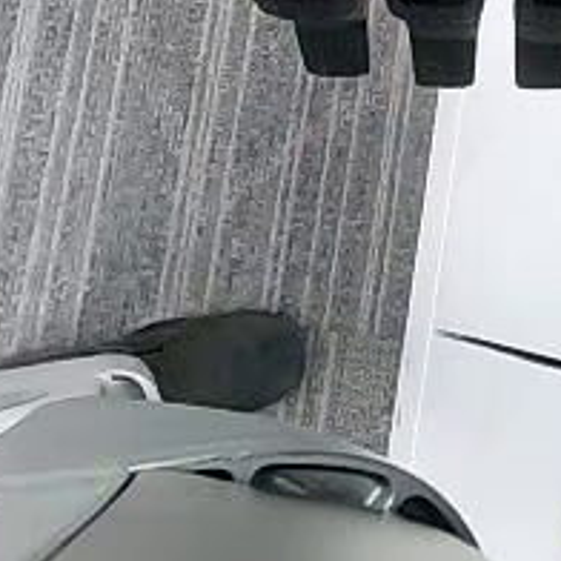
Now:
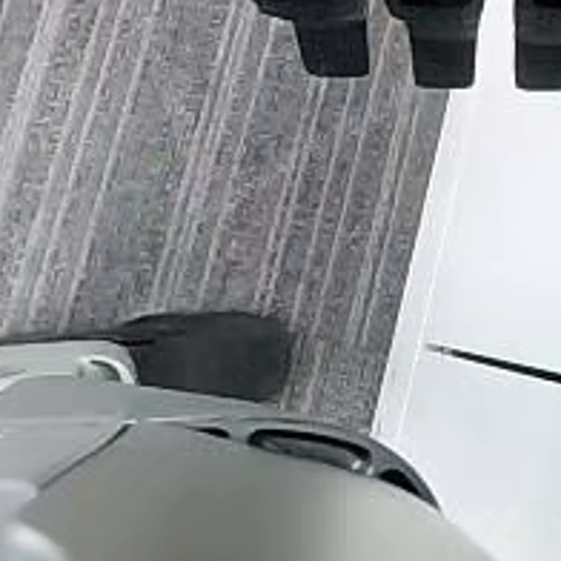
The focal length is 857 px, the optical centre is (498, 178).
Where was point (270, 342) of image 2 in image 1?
[282, 338]
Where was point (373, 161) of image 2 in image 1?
[369, 146]
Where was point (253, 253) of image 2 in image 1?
[256, 250]
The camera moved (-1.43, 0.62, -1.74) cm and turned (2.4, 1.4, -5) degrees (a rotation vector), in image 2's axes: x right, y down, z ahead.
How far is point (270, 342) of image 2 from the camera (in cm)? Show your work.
Match in image 1: (282, 338)
Lens distortion: small
With the camera's turn undone = (282, 338) rotated by (-2.4, -1.4, 5) degrees = (243, 356)
Parallax in x = 243 - 270 = -27 px
Pixels from centre = 243 - 498 = -255 px
Depth = (focal length * move right - pixels from centre * move ahead) / parallax = (857 * (-1.43) - (-255) * (-1.74)) / (-27) = (-1225.51 - 443.7) / (-27) = -1669.21 / (-27) = 61.8 cm
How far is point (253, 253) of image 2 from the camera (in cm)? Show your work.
Match in image 1: (256, 250)
Lens distortion: small
With the camera's turn undone = (256, 250) rotated by (-2.4, -1.4, 5) degrees = (225, 264)
Parallax in x = 225 - 253 = -28 px
Pixels from centre = 225 - 498 = -273 px
Depth = (focal length * move right - pixels from centre * move ahead) / parallax = (857 * (-1.43) - (-273) * (-1.74)) / (-28) = (-1225.51 - 475.02) / (-28) = -1700.53 / (-28) = 60.7 cm
